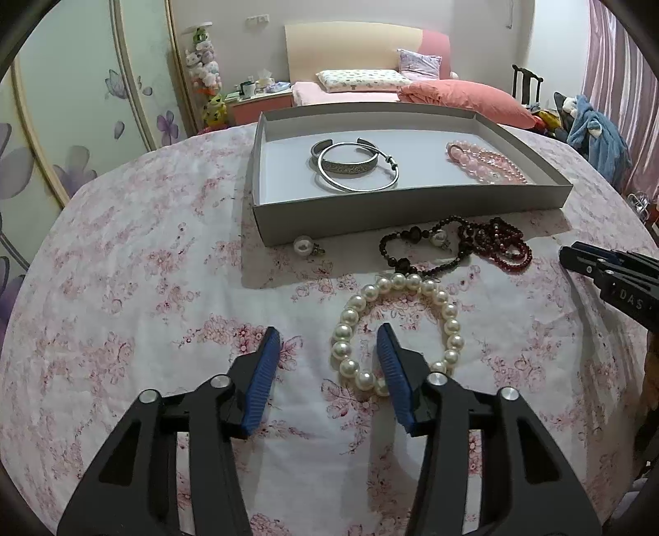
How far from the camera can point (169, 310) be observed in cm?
13.8

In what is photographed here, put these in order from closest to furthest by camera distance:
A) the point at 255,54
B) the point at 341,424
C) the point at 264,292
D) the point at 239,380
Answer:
the point at 239,380 < the point at 341,424 < the point at 264,292 < the point at 255,54

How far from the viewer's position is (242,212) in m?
0.193

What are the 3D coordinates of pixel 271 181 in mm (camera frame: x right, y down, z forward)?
(-52, -78, 216)

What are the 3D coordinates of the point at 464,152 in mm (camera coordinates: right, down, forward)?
(156, -132, 239)

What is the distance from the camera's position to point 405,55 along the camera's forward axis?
1.499 metres

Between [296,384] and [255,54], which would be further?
[255,54]

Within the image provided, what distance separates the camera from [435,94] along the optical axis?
0.950 m

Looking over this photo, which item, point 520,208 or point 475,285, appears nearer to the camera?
point 475,285

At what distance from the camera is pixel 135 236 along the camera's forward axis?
0.607ft

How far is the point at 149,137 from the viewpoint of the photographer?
3.420 ft

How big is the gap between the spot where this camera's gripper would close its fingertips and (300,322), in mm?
16

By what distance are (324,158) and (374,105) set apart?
130mm

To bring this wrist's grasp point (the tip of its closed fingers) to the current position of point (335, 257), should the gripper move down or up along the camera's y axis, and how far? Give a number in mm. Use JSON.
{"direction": "up", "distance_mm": 41}

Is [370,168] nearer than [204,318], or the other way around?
[204,318]

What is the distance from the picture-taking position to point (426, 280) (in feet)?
0.471

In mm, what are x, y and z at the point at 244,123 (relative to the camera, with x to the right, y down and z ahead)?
(-633, -1088, 1621)

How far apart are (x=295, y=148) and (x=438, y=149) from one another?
6.63 inches

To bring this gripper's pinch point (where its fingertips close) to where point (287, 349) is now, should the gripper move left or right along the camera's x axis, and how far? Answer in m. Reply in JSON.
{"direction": "left", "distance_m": 0.021}

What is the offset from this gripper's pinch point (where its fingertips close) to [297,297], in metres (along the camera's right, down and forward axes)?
(-0.017, -0.018, 0.012)

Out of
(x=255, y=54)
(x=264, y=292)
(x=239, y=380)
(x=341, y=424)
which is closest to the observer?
(x=239, y=380)

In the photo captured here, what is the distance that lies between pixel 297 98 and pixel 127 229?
1713 mm

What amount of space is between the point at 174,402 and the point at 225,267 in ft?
0.340

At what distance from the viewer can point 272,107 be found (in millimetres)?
1568

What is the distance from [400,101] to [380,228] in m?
1.589

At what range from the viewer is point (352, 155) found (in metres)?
0.243

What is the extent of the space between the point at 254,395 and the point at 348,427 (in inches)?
1.94
